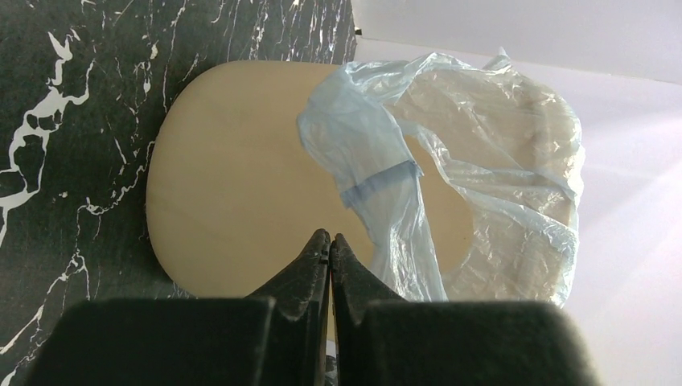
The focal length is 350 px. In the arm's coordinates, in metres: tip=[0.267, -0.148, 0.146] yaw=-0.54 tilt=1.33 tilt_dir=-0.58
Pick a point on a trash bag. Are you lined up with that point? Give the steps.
Trash bag: at (493, 125)
Spot straight below the gripper: (57, 179)
Error right in the picture ≈ 0.098 m
Error up in the picture ≈ -0.004 m
Picture right, in the arm's axes = (cos(yaw), sin(yaw)) = (cos(-0.54), sin(-0.54)) = (0.858, -0.514)
Picture up, in the arm's axes = (-sin(yaw), cos(yaw)) = (0.514, 0.858)
Move = error right × picture right + error up × picture up = 0.098 × (0.858, -0.514) + (-0.004) × (0.514, 0.858) = (0.082, -0.054) m
Goal = tip + move = (0.267, -0.148) + (0.082, -0.054) = (0.349, -0.202) m
Length of the move = √(0.082² + (-0.054)²) = 0.098 m
Lined up (within 0.02 m)? 0.098 ≥ 0.02, so no
